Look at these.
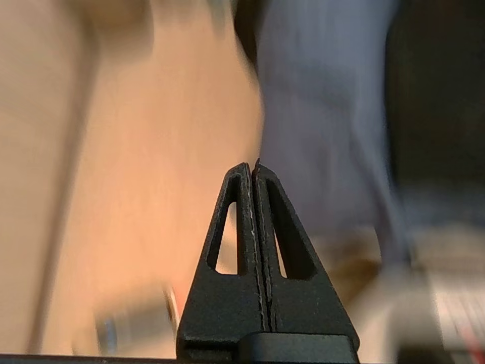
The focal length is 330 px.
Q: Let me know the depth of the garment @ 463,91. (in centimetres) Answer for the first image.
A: 34.3 centimeters from the camera.
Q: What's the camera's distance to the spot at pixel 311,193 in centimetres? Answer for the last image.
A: Somewhere near 39.1 centimeters.
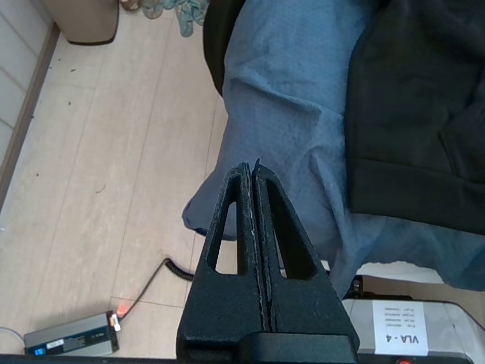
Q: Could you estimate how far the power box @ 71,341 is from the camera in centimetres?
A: Estimated at 59.1 centimeters.
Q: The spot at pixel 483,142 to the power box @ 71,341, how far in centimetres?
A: Close to 71.0 centimeters.
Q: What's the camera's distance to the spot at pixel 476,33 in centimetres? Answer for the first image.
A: Its depth is about 35.4 centimeters.
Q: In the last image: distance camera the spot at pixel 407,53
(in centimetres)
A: Roughly 38.0 centimeters.
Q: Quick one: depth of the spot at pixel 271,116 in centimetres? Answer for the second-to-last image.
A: It's about 40.0 centimeters away.
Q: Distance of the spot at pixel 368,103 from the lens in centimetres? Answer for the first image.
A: Somewhere near 35.6 centimeters.
